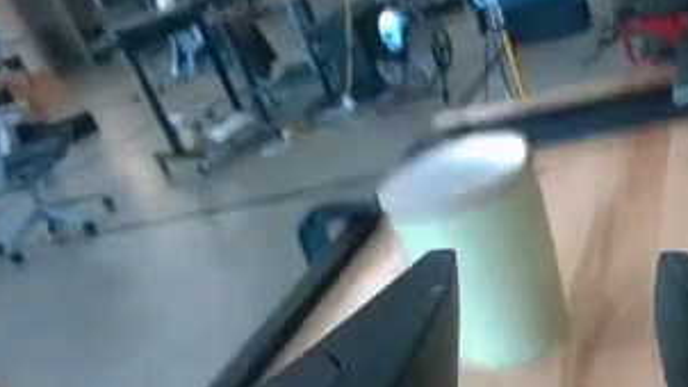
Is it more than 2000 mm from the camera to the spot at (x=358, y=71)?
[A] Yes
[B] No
[A] Yes

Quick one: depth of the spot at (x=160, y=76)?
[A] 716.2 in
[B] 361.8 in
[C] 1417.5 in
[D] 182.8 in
[D] 182.8 in

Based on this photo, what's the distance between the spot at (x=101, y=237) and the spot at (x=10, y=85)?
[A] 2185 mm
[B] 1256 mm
[B] 1256 mm

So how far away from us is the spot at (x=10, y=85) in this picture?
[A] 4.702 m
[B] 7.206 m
[A] 4.702 m

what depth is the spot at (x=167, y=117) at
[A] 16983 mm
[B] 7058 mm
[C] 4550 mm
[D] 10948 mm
[C] 4550 mm

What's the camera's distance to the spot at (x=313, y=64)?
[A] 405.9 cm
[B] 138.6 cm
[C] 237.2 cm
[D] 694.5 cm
[A] 405.9 cm

